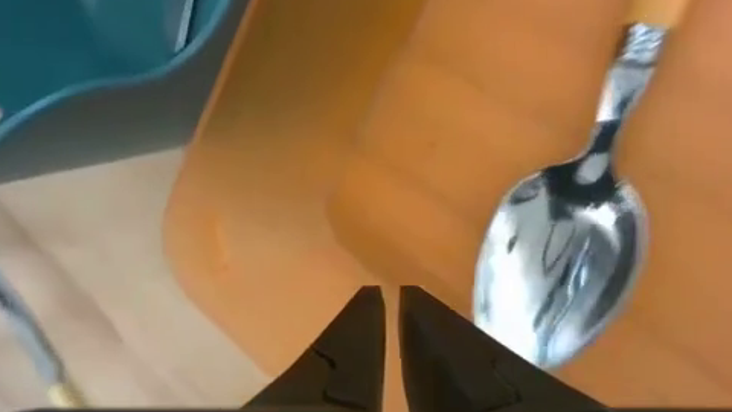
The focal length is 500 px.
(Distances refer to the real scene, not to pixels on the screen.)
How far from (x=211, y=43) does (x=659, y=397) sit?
160 mm

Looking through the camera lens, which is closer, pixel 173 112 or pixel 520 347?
pixel 173 112

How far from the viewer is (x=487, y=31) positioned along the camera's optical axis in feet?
0.52

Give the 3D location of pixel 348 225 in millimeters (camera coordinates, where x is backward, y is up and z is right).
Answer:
(-190, -7, -7)

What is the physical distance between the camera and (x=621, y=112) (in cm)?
14.2

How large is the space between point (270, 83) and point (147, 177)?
5.10 inches

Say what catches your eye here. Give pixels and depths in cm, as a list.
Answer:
- orange bin (293, 234): 18.2 cm
- spoon (569, 255): 14.6 cm

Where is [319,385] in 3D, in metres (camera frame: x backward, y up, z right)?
(-0.062, -0.023, -0.006)

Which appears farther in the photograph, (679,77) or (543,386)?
(679,77)

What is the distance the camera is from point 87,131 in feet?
0.34

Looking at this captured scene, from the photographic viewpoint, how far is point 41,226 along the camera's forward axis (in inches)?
11.16

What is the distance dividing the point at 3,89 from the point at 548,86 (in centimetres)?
19.1

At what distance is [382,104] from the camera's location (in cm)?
17.8

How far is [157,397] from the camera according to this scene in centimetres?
25.4

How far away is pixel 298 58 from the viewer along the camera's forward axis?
141 millimetres

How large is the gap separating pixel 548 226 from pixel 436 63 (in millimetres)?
65

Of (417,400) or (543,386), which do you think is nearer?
(543,386)

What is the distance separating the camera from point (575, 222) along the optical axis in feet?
0.48
